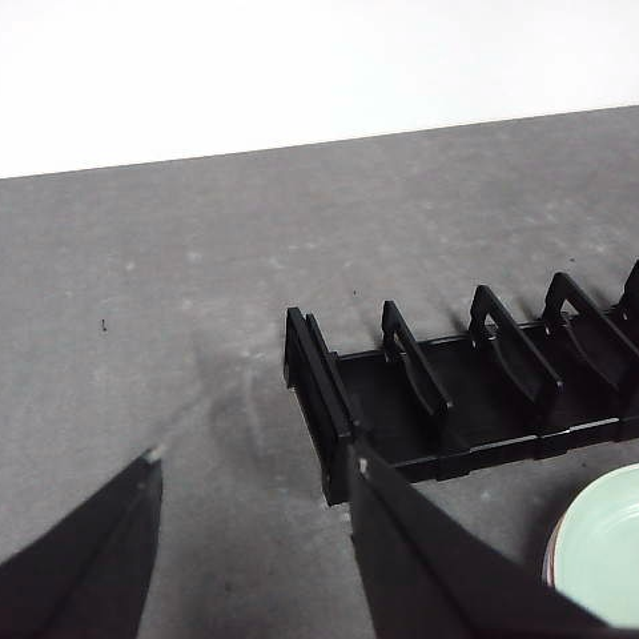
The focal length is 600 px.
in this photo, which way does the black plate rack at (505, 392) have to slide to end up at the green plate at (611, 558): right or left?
Right.
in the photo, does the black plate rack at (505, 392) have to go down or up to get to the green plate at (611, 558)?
Down.
